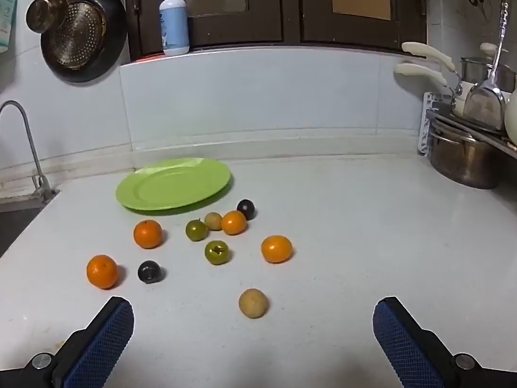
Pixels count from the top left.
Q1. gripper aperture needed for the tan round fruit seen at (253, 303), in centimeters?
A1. Best guess: 3.0 centimeters.

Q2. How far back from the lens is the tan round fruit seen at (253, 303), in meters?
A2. I'd say 0.266 meters.

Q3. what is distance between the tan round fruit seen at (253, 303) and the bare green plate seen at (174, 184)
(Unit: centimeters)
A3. Estimated: 34.3 centimeters.

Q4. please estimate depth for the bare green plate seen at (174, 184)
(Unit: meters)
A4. I'd estimate 0.542 meters.

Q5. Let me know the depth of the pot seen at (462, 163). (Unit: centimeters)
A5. Depth: 48.9 centimeters.

